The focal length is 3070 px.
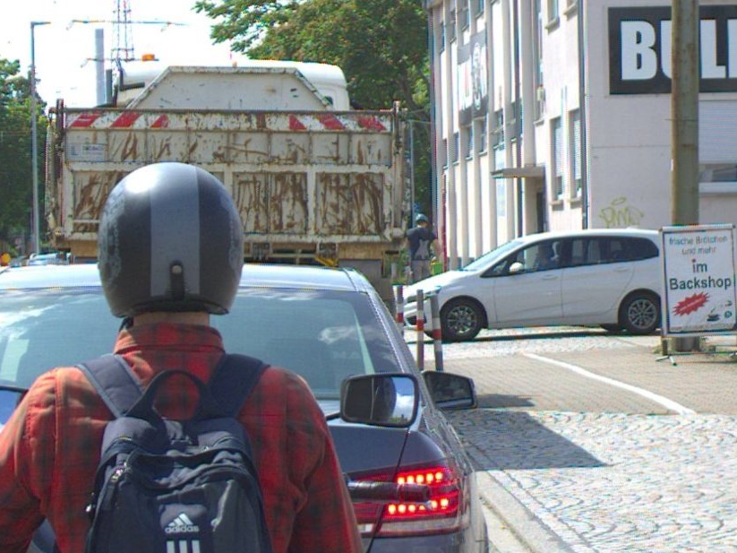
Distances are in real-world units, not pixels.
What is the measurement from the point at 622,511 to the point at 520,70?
51.4 metres

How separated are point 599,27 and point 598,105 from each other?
1.30 meters

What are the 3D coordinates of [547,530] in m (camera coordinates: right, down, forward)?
(0.95, 1.33, 16.27)

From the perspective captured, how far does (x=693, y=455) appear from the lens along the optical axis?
21045 millimetres

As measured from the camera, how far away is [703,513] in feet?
55.4

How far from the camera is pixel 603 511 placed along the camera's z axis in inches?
674

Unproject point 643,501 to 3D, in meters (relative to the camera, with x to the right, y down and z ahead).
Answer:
(1.57, 1.28, 17.58)

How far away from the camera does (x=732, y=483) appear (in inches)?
735

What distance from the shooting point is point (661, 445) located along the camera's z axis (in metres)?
22.0

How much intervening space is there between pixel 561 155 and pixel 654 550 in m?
44.9

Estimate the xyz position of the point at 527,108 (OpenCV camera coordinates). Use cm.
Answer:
(348, -367, 6741)

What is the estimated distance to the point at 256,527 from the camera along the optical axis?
181 inches

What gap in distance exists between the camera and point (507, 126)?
72.6 meters

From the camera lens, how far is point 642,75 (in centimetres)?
4973

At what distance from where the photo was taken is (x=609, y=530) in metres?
16.0

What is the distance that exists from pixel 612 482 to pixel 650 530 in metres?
3.28

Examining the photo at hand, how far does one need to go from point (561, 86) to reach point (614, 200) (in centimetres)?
981
